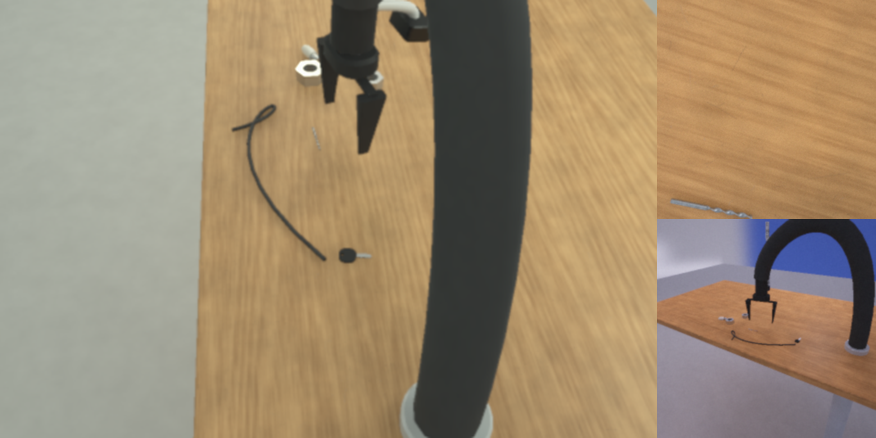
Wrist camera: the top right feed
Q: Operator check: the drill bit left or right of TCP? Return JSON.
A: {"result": "left"}
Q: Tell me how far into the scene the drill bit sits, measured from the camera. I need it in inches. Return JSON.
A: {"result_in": 7.1}
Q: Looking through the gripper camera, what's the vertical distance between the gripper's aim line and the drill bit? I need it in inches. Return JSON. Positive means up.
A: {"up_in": -1.1}
